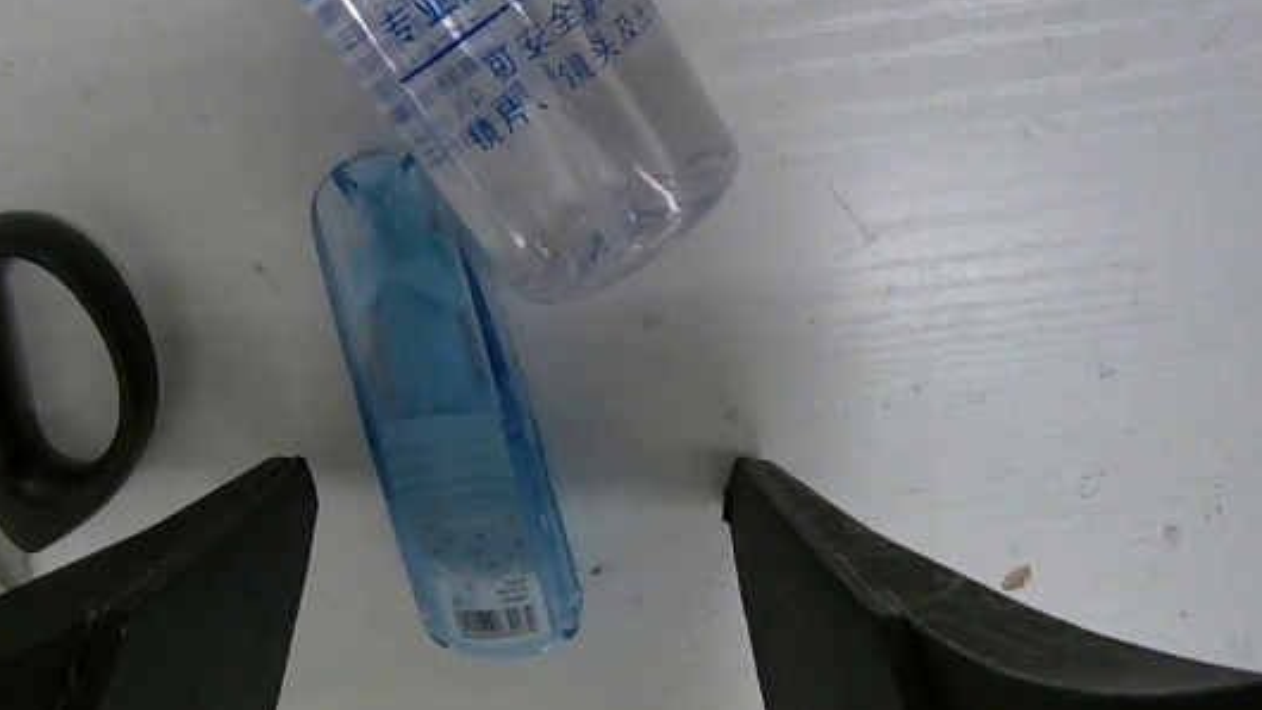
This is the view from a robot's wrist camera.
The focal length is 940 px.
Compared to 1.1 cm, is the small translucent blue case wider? yes
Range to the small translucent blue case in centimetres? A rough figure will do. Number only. 13
